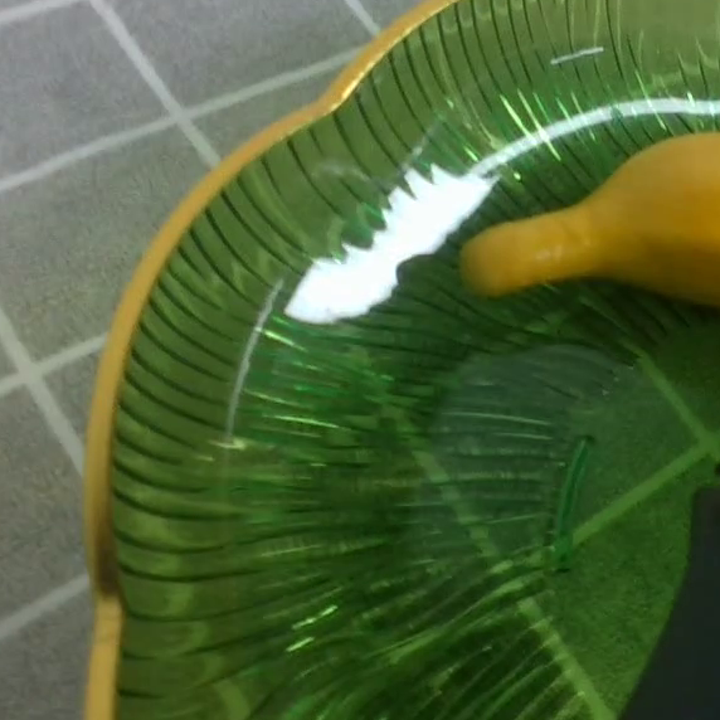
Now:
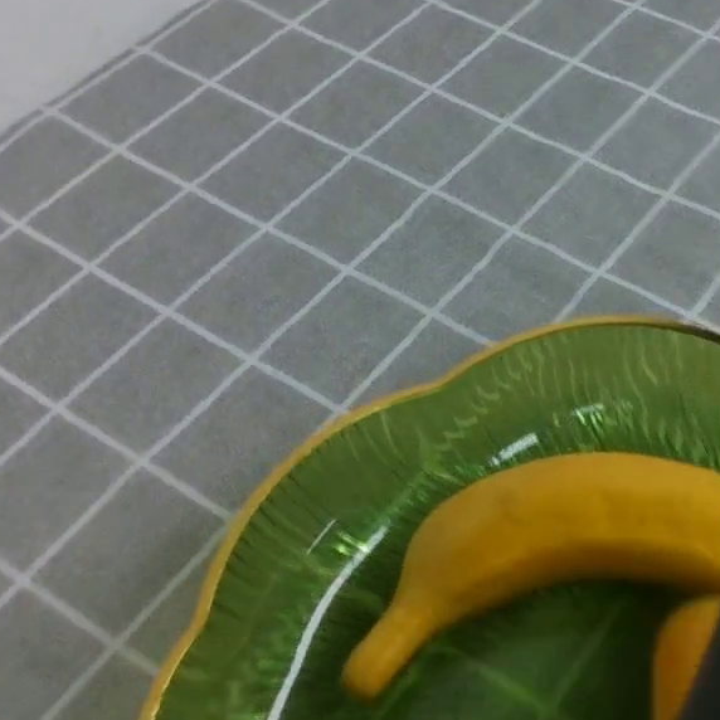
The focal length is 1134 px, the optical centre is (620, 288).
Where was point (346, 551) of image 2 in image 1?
[523, 126]
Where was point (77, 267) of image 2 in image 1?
out of view
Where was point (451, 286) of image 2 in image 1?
out of view
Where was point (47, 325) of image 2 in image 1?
out of view
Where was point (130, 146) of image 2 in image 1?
out of view
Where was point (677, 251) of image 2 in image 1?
out of view
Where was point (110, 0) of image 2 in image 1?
out of view
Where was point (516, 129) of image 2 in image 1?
out of view
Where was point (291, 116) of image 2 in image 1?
out of view
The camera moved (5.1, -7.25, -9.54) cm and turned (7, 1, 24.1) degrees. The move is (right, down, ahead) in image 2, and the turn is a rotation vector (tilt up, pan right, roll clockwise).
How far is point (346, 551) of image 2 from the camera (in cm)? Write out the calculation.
In image 1: (523, 126)
Lens distortion: small
Without the rotation = (523, 126) rotated by (-7, -1, -24.1) degrees = (476, 319)
Disparity in y = 319 − 551 = -232 px
Pixels from centre = 319 − 288 = 31 px
Depth = (focal length × move down − pixels from centre × move ahead) ÷ disparity = (1134 × (-7.25) − 31 × (-9.54)) ÷ (-232) = (-8221.5 − (-295.74)) ÷ (-232) = -7925.76 ÷ (-232) = 34.2 cm
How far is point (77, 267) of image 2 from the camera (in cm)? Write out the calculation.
In image 1: out of view, so can't triangulate
Depth ≈ 44.0 cm
